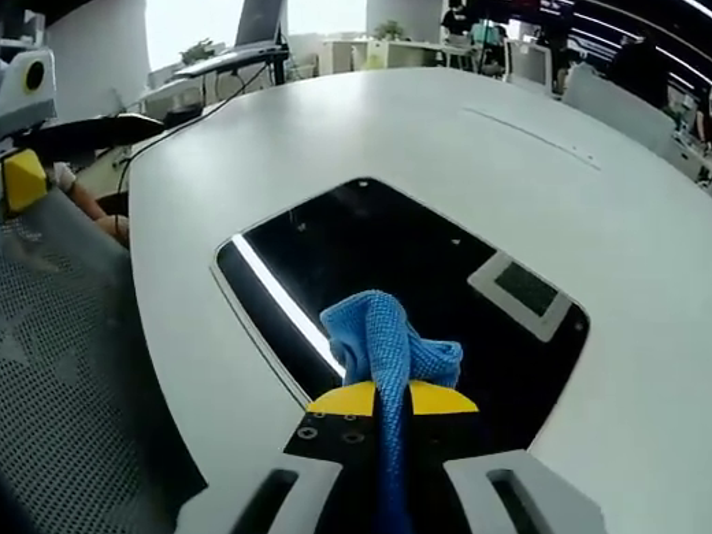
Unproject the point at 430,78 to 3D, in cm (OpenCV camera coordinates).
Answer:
(21.9, -57.3, 72.4)

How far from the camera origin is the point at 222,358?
5.71 inches

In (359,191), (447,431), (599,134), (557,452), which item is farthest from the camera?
(599,134)

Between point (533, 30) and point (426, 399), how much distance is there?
3271 millimetres

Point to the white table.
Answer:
[634, 182]

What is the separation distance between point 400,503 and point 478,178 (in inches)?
11.38

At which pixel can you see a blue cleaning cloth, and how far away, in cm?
(385, 340), 11.0 cm

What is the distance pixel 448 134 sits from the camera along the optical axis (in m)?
0.364

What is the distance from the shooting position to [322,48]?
12.111 ft

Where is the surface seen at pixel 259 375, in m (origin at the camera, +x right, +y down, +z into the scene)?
(-0.051, 0.057, 0.138)

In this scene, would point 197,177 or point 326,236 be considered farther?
point 197,177

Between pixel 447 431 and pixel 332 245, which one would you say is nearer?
pixel 447 431

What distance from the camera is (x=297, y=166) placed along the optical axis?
29.3 cm

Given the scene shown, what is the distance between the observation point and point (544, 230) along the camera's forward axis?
0.701 feet

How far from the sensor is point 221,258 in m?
0.195

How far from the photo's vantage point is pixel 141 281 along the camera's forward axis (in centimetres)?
18.6

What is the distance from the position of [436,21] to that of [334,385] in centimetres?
631.7

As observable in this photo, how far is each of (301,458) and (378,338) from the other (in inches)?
2.27

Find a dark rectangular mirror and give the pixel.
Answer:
(401, 271)

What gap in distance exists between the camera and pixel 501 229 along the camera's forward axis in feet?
0.703

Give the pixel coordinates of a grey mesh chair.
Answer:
[44,374]
